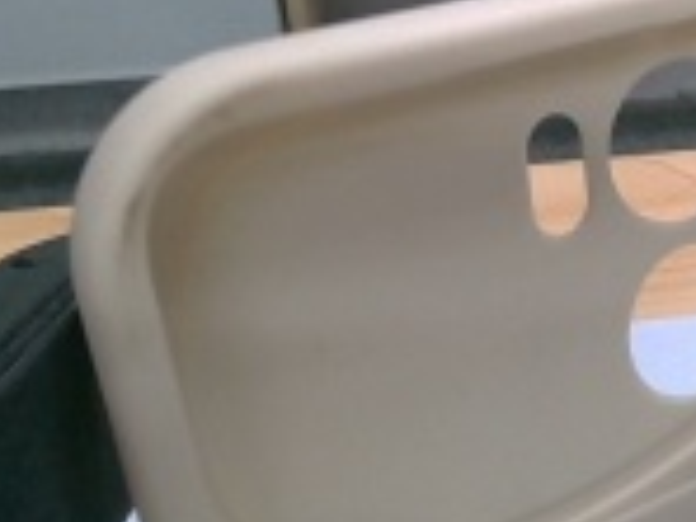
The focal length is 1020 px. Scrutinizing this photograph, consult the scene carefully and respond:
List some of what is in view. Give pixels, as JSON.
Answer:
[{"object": "phone case", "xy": [500, 416]}]

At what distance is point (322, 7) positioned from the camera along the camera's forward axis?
1684mm

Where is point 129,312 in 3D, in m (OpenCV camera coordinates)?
(-0.015, 0.004, 0.076)

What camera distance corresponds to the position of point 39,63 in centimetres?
142.0

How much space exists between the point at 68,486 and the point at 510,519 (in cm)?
3.9

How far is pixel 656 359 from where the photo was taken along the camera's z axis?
265mm

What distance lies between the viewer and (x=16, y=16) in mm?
1370

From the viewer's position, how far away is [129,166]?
7.2 cm

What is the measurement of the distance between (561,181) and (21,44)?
118.7 centimetres

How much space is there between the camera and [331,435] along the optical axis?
89 mm

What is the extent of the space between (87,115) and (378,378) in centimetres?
144.5

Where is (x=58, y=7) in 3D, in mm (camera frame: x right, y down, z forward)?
(-363, -327, 1358)

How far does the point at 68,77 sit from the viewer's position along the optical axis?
143.6 cm

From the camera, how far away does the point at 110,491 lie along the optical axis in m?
0.089
